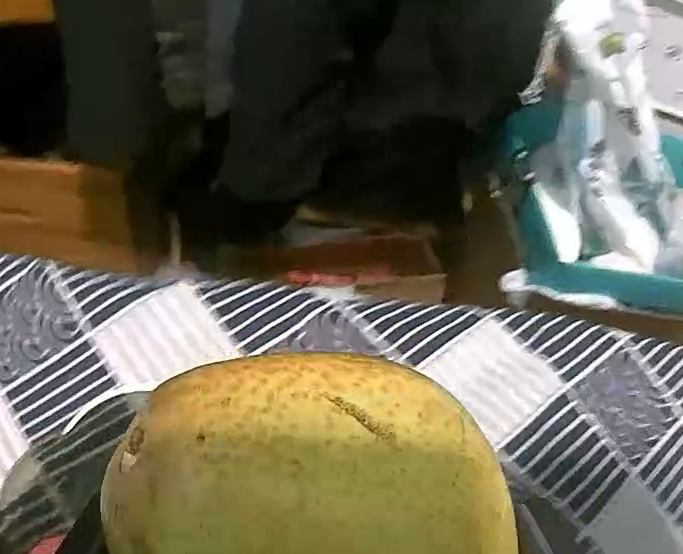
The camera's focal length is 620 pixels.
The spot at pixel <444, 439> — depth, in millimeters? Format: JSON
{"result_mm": 88}
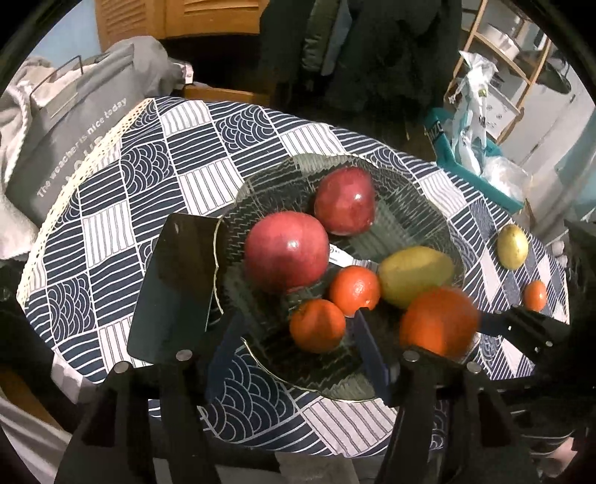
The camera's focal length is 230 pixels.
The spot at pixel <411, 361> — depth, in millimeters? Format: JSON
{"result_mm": 70}
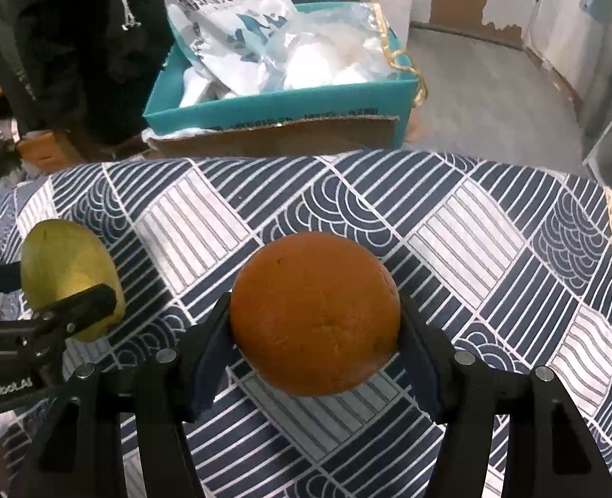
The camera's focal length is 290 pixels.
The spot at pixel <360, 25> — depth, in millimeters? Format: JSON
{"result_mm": 257}
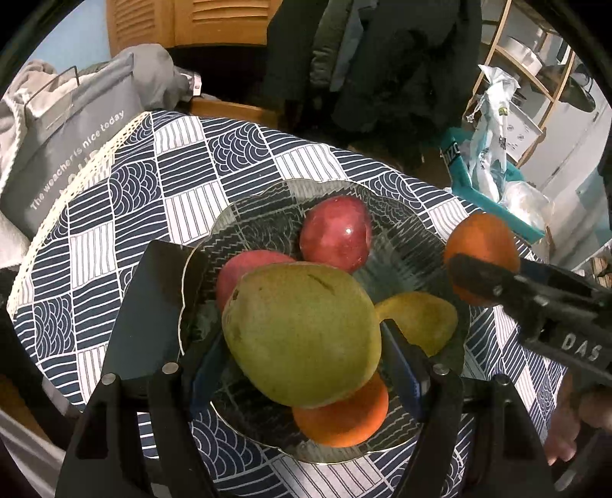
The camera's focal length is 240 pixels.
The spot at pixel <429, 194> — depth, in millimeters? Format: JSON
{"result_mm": 278}
